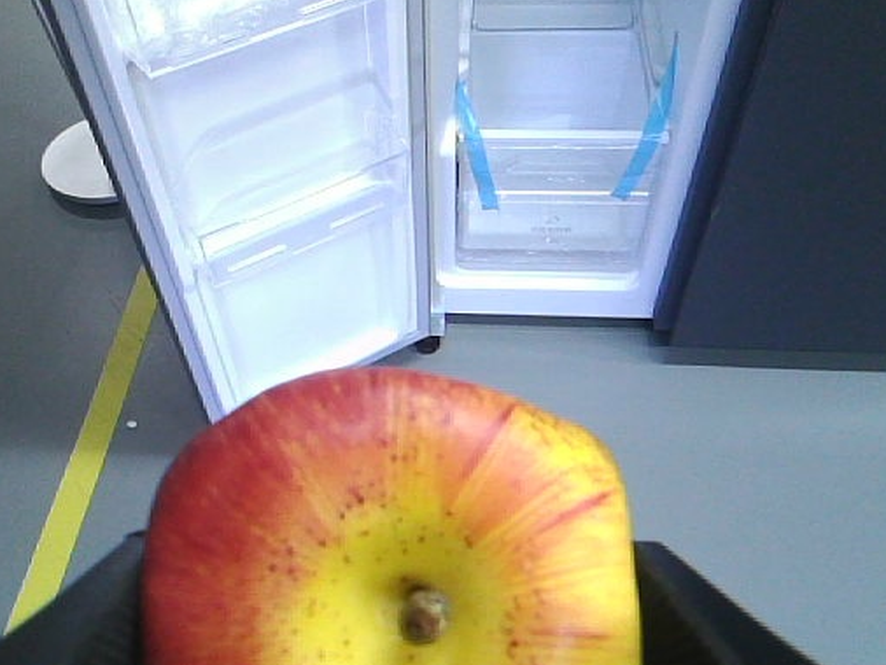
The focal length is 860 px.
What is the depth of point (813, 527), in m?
1.214
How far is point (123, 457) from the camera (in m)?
1.347
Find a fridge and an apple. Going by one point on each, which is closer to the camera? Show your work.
Fridge: pixel (345, 167), depth ~ 104.8 cm
Apple: pixel (393, 613), depth ~ 10.3 cm
Depths: 10.3 < 104.8
Closer to the camera: apple
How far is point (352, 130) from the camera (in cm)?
101.8
